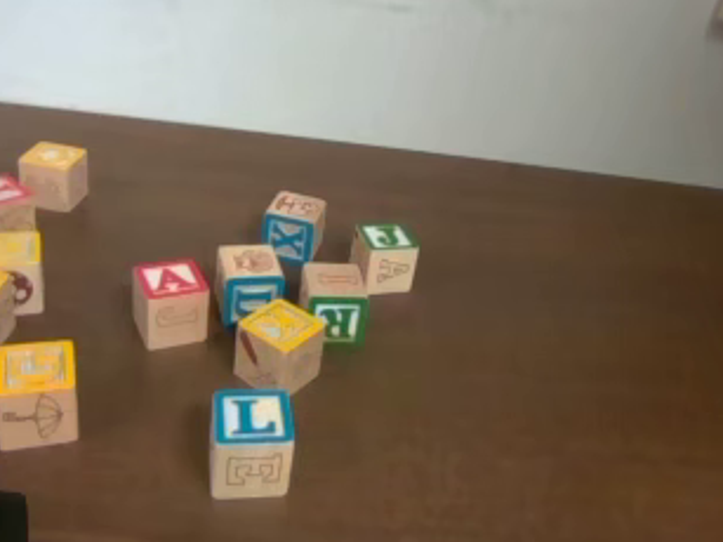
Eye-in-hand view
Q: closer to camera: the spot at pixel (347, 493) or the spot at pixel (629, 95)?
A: The spot at pixel (347, 493).
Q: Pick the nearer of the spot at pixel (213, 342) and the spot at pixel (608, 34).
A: The spot at pixel (213, 342).
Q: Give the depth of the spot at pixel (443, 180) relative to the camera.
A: 600 millimeters.
